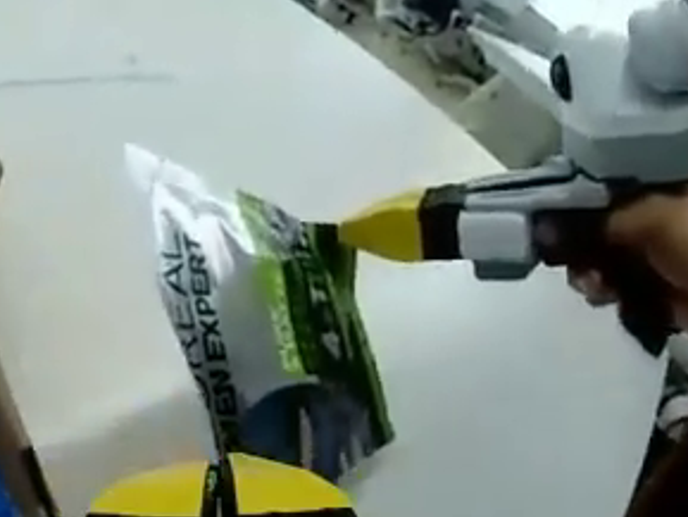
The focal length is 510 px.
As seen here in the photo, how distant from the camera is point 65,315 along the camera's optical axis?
0.23 metres

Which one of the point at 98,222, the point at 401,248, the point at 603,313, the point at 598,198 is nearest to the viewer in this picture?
the point at 598,198

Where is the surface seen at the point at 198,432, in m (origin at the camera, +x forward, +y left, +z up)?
(0.221, 0.065, -0.083)

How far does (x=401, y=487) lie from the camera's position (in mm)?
260

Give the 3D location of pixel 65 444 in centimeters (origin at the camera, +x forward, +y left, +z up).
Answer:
(18.3, 11.5, -8.3)

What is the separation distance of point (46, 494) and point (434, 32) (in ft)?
15.20

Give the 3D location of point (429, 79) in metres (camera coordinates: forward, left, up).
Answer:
(3.724, -0.717, 1.349)

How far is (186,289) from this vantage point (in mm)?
134

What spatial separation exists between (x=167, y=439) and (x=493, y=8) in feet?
16.44

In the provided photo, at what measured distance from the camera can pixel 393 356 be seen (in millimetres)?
328

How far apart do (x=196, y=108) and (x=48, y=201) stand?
193mm

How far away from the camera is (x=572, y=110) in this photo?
19.9 centimetres

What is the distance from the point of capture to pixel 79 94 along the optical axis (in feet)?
1.18

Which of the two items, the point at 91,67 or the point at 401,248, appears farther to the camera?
the point at 91,67

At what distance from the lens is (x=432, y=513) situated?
10.13 inches

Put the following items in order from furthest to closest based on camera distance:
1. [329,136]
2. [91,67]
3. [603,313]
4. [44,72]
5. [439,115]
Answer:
[439,115]
[603,313]
[329,136]
[91,67]
[44,72]

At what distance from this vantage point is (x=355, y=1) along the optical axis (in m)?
3.18

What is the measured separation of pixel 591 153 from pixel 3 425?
0.740 ft

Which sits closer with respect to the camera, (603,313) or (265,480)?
(265,480)

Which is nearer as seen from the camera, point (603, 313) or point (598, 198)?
point (598, 198)

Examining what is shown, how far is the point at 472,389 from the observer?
345mm

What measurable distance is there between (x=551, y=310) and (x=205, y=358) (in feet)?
1.42

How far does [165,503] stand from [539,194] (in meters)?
0.18
